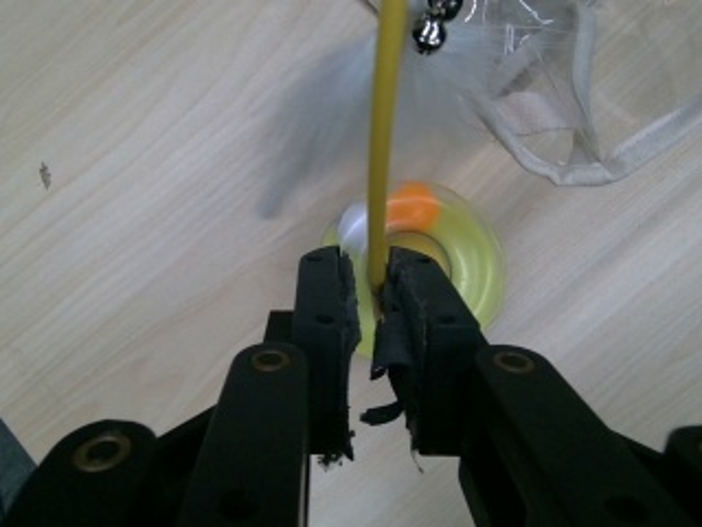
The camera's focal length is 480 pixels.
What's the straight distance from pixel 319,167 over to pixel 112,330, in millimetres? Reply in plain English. roughly 153 mm
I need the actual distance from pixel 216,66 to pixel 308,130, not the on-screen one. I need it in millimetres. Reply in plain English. Roughly 67 mm in a straight line.
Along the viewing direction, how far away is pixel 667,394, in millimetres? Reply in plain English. Depth: 271 mm.
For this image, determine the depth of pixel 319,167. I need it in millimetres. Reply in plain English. Around 275 mm.
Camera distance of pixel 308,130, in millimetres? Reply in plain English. I'd estimate 276 mm.
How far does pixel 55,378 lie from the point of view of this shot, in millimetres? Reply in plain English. Depth: 270 mm.
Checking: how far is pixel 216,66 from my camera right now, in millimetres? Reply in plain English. I'd estimate 277 mm.
